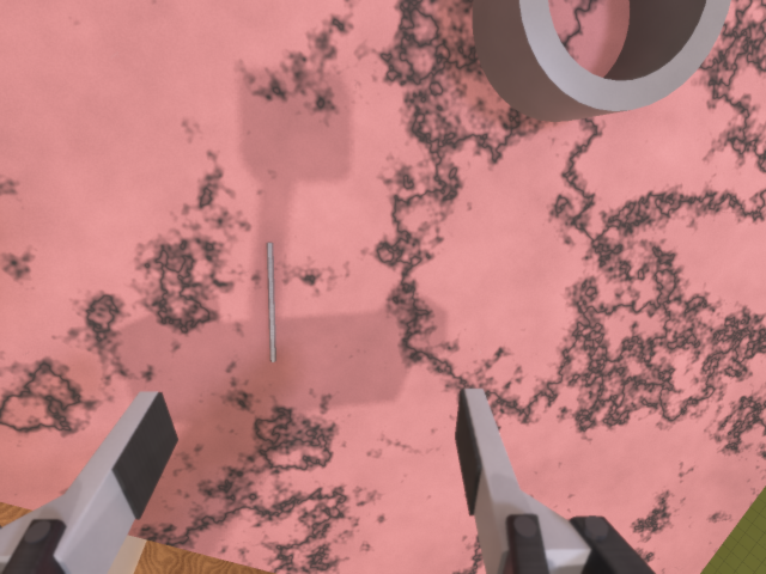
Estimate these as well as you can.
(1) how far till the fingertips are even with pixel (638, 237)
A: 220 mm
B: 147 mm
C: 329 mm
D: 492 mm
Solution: B
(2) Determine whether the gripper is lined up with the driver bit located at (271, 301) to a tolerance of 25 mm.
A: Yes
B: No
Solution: B
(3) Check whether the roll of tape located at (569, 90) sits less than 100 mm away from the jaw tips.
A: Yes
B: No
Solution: B
